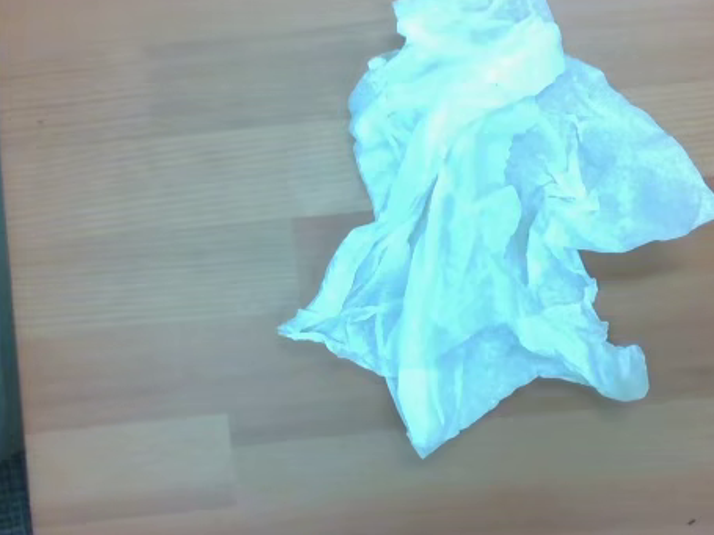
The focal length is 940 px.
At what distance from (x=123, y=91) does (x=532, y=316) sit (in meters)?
0.222

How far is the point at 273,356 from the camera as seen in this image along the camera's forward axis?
1.471ft

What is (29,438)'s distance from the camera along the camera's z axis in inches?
17.98

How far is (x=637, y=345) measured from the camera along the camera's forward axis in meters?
0.429

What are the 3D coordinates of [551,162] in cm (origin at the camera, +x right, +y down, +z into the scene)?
(8.9, -4.8, 42.9)

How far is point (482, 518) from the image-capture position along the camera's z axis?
44.0 cm

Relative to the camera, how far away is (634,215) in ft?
1.379

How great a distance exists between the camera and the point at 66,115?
45.9 centimetres

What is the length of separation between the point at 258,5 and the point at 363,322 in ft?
0.527

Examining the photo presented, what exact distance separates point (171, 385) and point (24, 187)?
11.8 centimetres

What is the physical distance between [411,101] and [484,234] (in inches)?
2.81

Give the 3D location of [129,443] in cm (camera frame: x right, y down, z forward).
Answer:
(-10.7, 8.3, 45.2)

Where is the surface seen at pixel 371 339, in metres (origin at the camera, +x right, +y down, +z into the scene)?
(0.007, 0.033, 0.435)

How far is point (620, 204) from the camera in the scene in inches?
16.61

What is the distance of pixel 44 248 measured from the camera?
18.04 inches

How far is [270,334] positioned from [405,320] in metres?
0.067

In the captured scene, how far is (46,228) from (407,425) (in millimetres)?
196

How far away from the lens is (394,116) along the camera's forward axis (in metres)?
0.442
